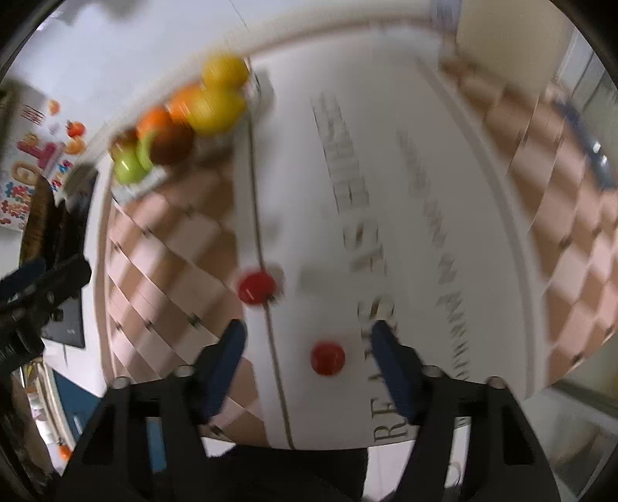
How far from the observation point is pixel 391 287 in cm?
17.2

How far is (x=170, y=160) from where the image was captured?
0.203 m

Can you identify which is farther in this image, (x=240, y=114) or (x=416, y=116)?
(x=240, y=114)

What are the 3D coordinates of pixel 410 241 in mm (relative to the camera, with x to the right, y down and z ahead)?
(80, -16, 173)

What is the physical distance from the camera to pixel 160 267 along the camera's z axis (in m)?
0.241

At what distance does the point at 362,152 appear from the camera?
19.5 cm

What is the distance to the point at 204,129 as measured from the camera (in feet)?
0.671

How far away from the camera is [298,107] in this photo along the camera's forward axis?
8.79 inches

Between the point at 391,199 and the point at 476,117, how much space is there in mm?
148

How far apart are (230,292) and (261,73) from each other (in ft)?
0.975

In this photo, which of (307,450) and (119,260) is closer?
(307,450)

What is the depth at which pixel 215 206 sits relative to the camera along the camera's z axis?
229 millimetres

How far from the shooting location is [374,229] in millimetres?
182

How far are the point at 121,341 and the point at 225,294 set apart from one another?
21.2cm

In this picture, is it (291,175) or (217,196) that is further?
(217,196)

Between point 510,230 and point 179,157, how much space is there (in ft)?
1.058

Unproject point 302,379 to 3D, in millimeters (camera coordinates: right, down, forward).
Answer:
(-4, 95, 179)
